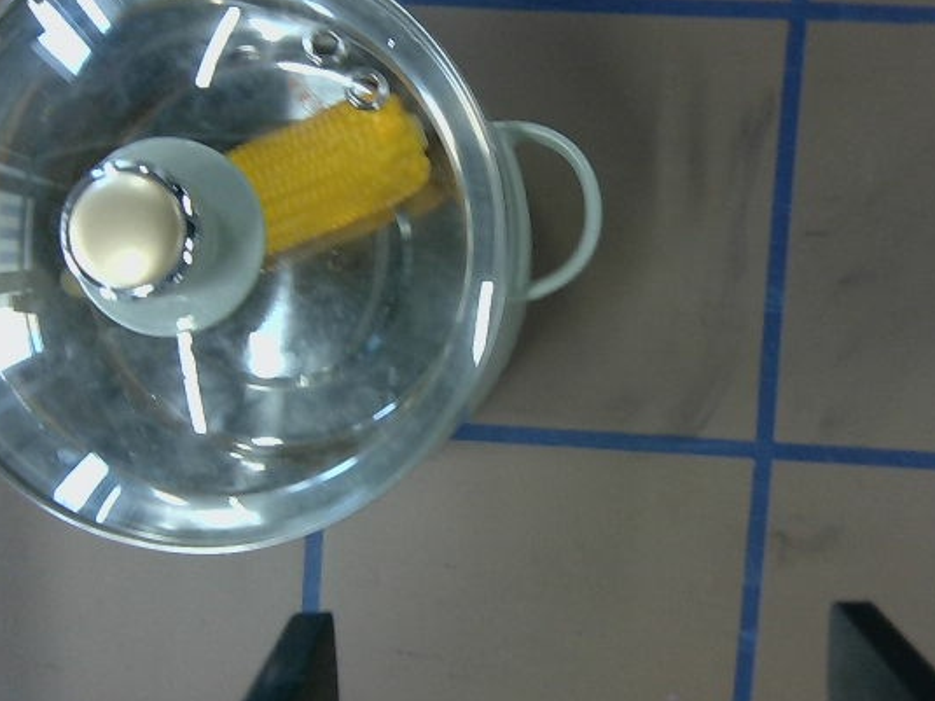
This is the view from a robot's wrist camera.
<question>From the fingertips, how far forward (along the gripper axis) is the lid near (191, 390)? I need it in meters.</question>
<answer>0.239 m</answer>
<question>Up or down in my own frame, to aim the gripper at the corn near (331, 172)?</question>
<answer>Up</answer>
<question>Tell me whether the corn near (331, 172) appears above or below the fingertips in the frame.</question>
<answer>Above</answer>
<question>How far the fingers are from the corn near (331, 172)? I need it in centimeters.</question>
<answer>24.5 cm</answer>
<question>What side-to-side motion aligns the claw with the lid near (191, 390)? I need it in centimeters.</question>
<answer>Left: 17.2 cm</answer>
